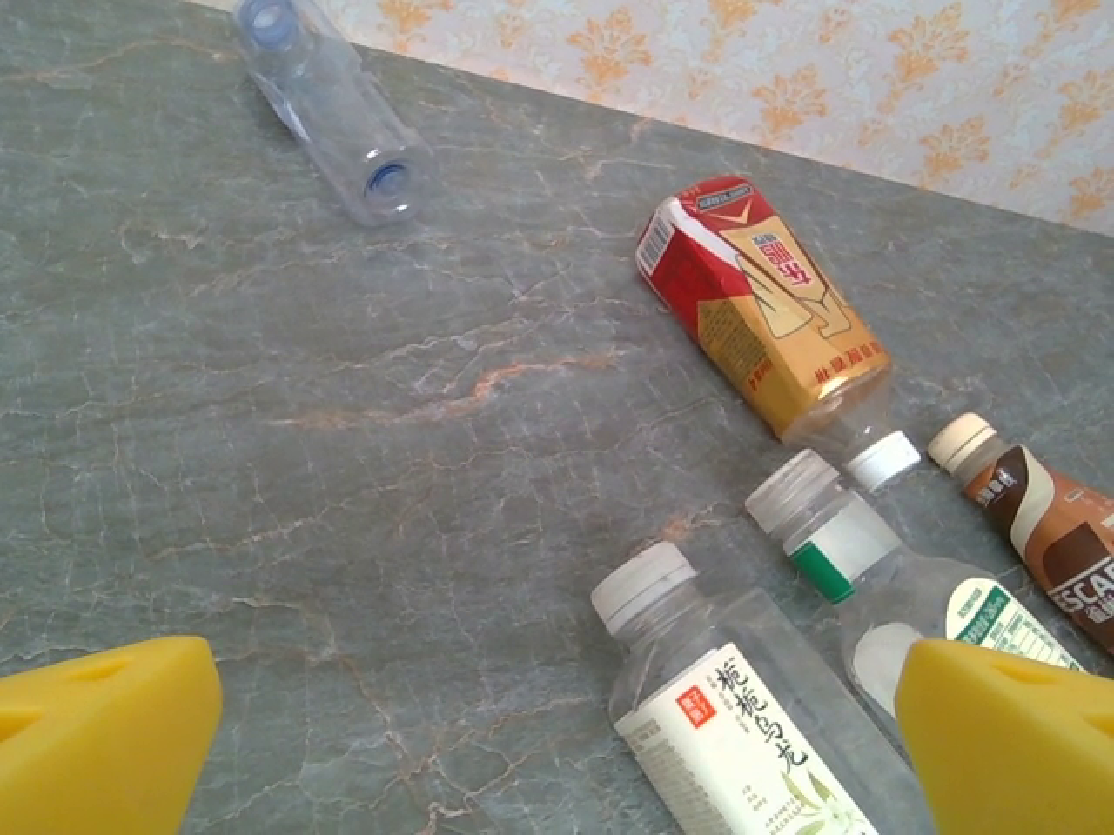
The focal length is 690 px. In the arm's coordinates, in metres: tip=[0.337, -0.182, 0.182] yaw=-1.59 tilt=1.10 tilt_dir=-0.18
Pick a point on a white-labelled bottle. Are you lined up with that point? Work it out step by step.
White-labelled bottle: at (749, 721)
Where the gripper would land if lowered vertically: (411, 811)
Offset right in the picture ≈ 0.101 m
Offset up in the picture ≈ 0.024 m
Picture right, in the arm's axes = (cos(yaw), sin(yaw)) = (cos(-1.59), sin(-1.59)) = (-0.019, -1.000)
Picture up, in the arm's axes = (-sin(yaw), cos(yaw)) = (1.000, -0.019)
Move = offset right × picture right + offset up × picture up = 0.101 × (-0.019, -1.000) + 0.024 × (1.000, -0.019) = (0.022, -0.101) m
Goal = tip + move = (0.337, -0.182) + (0.022, -0.101) = (0.359, -0.283) m
Length of the move = √(0.022² + (-0.101)²) = 0.103 m
Lined up (within 0.02 m)? 0.103 ≥ 0.02, so no
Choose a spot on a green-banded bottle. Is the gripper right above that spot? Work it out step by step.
Green-banded bottle: at (879, 583)
Where the gripper would land if lowered vertically: (411, 811)
Offset right in the picture ≈ 0.176 m
Offset up in the picture ≈ 0.083 m
Picture right, in the arm's axes = (cos(yaw), sin(yaw)) = (cos(-1.59), sin(-1.59)) = (-0.019, -1.000)
Picture up, in the arm's axes = (-sin(yaw), cos(yaw)) = (1.000, -0.019)
Move = offset right × picture right + offset up × picture up = 0.176 × (-0.019, -1.000) + 0.083 × (1.000, -0.019) = (0.080, -0.178) m
Goal = tip + move = (0.337, -0.182) + (0.080, -0.178) = (0.417, -0.360) m
Length of the move = √(0.080² + (-0.178)²) = 0.195 m
Lined up (within 0.02 m)? 0.195 ≥ 0.02, so no
